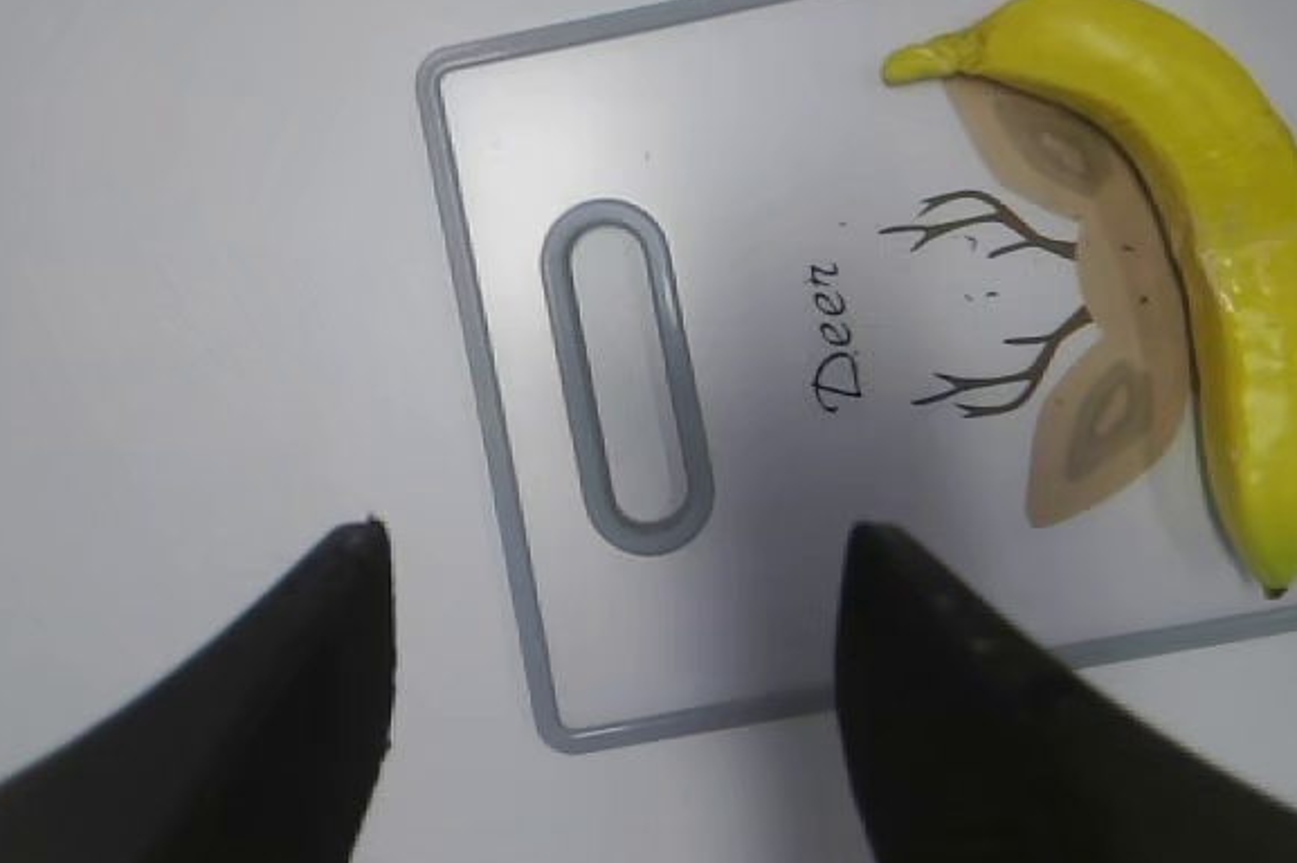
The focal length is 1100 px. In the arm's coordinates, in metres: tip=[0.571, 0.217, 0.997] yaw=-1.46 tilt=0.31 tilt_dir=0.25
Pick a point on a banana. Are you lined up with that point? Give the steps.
Banana: pixel (1104, 55)
Going straight down, the gripper lands at: (634, 379)
Error right in the picture ~ 0.126 m
Error up in the picture ~ 0.096 m
Picture right, in the arm's axes = (cos(yaw), sin(yaw)) = (cos(-1.46), sin(-1.46)) = (0.111, -0.994)
Picture up, in the arm's axes = (-sin(yaw), cos(yaw)) = (0.994, 0.111)
Move = error right * picture right + error up * picture up = 0.126 * (0.111, -0.994) + 0.096 * (0.994, 0.111) = (0.109, -0.115) m
Target = tip + move = (0.571, 0.217) + (0.109, -0.115) = (0.680, 0.102) m
Length of the move = sqrt(0.109**2 + (-0.115)**2) = 0.158 m
Lined up (within 0.02 m)? 0.158 >= 0.02, so no
